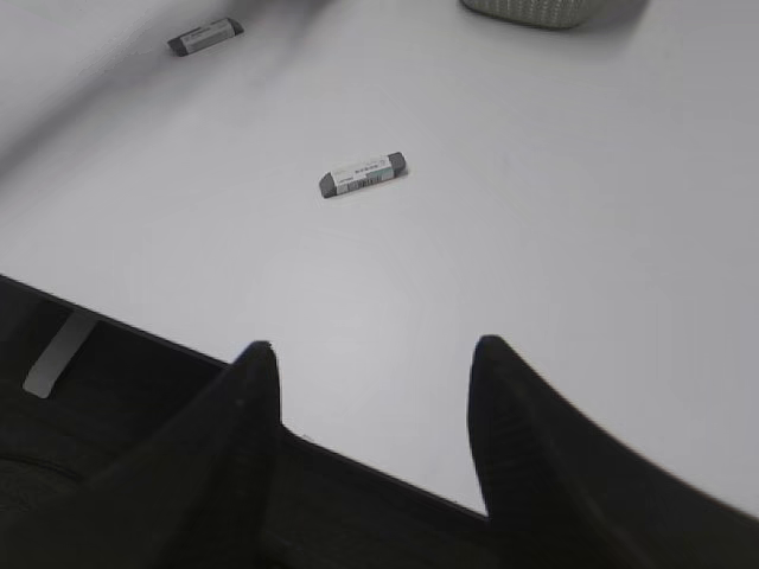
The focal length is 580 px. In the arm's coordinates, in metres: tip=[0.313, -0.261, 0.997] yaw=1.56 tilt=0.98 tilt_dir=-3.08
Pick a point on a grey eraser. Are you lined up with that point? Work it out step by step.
Grey eraser: at (327, 186)
Where the gripper would land if lowered vertically: (413, 526)
Offset right in the picture ≈ -0.050 m
Offset up in the picture ≈ 0.222 m
Picture right, in the arm's axes = (cos(yaw), sin(yaw)) = (cos(1.56), sin(1.56)) = (0.011, 1.000)
Picture up, in the arm's axes = (-sin(yaw), cos(yaw)) = (-1.000, 0.011)
Move = offset right · picture right + offset up · picture up = -0.050 · (0.011, 1.000) + 0.222 · (-1.000, 0.011) = (-0.223, -0.048) m
Target = tip + move = (0.313, -0.261) + (-0.223, -0.048) = (0.090, -0.309) m
Length of the move = √((-0.223)² + (-0.048)²) = 0.228 m
Lined up (within 0.02 m)? 0.228 ≥ 0.02, so no
